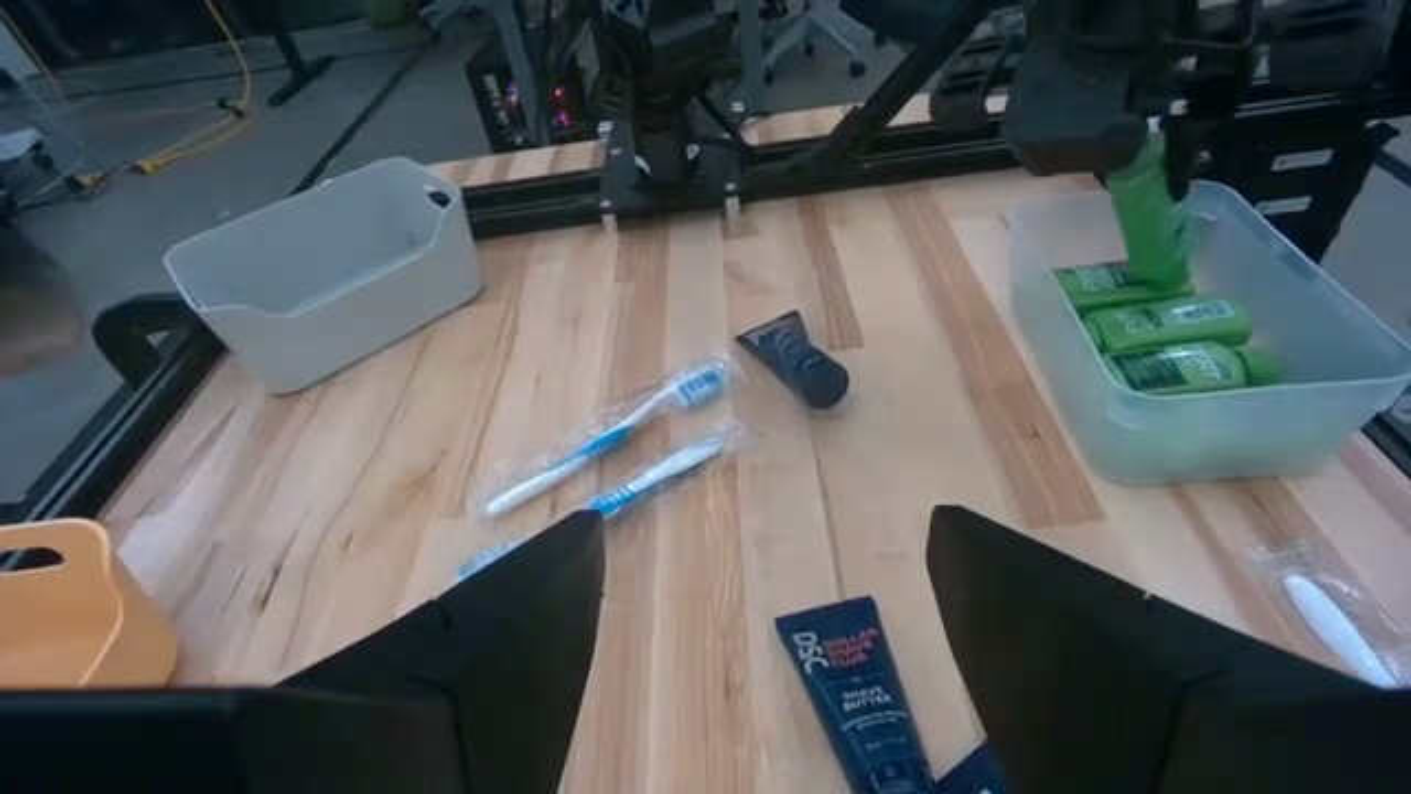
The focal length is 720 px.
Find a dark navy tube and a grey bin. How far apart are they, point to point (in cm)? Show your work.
Dark navy tube: pixel (834, 640), depth ≈ 30.7 cm
Grey bin: pixel (320, 276), depth ≈ 60.1 cm
Gap in the image plane ≈ 43.7 cm
Depth gap = 60.1 − 30.7 = 29.4 cm
Straight-line distance = √(gap in the image plane² + depth gap²) = √(43.7² + 29.4²) = 52.7 cm
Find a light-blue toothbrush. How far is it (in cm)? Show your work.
Position in the image: (702, 382)
Edge pixels: (488, 500), (728, 369)
Size in pixels = √((728 − 488)² + (500 − 369)²) = 273 px
Physical size ≈ 16.5 cm
Depth = focal length × physical size / size in pixels = 720 × 16.5 / 273 = 43.5 cm
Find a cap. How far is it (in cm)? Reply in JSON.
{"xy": [1262, 365], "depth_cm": 37.4}
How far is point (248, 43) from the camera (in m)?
4.338
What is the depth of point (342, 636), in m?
0.353
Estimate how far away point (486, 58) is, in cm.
226.5
